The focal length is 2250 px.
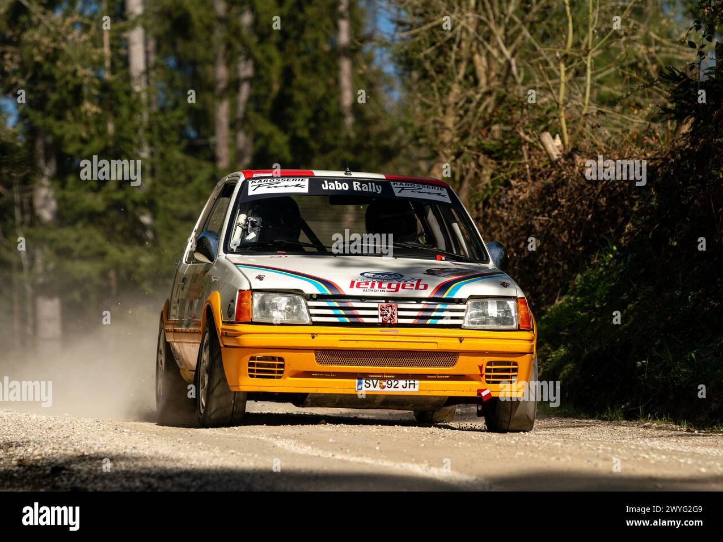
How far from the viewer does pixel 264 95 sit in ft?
262

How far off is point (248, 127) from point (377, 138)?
225 inches

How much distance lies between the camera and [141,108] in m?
70.8

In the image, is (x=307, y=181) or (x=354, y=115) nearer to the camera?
(x=307, y=181)

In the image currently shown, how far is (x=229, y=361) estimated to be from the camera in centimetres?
1506

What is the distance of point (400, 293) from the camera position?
15.3 m

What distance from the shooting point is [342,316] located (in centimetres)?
1512

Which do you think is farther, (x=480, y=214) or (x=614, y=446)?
(x=480, y=214)

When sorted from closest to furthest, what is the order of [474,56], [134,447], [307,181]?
[134,447]
[307,181]
[474,56]

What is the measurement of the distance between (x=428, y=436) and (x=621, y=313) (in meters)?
9.50

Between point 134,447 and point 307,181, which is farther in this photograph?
point 307,181

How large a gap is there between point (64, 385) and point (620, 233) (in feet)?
38.1

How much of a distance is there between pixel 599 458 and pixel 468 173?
21355 millimetres

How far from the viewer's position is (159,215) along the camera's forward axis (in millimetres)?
72002

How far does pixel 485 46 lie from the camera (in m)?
36.9

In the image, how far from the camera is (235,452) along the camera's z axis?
12907mm

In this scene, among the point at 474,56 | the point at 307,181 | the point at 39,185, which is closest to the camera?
the point at 307,181

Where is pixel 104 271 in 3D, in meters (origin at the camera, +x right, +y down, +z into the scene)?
(-8.23, 0.03, 72.19)

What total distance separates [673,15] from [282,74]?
43.3 metres

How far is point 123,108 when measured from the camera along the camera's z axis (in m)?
70.6

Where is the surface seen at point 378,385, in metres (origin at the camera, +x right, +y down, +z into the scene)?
(0.12, 0.78, 15.30)

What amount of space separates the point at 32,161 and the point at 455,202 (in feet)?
132

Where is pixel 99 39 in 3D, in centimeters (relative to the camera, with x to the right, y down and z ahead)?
(-781, -689, 6719)
